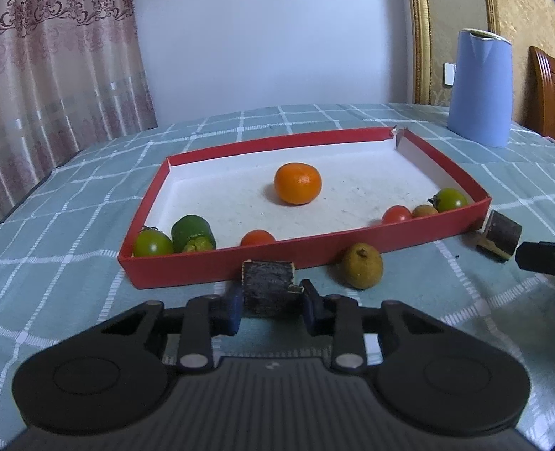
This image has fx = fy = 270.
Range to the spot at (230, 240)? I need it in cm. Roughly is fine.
22 centimetres.
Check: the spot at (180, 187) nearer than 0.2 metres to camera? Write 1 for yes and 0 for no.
0
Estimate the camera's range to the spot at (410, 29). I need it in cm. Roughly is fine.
70 centimetres.
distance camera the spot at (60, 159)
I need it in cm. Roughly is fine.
73 centimetres.
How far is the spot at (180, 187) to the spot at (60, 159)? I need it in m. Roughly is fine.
0.84 metres.
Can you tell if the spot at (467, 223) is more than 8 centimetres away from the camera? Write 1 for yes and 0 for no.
1
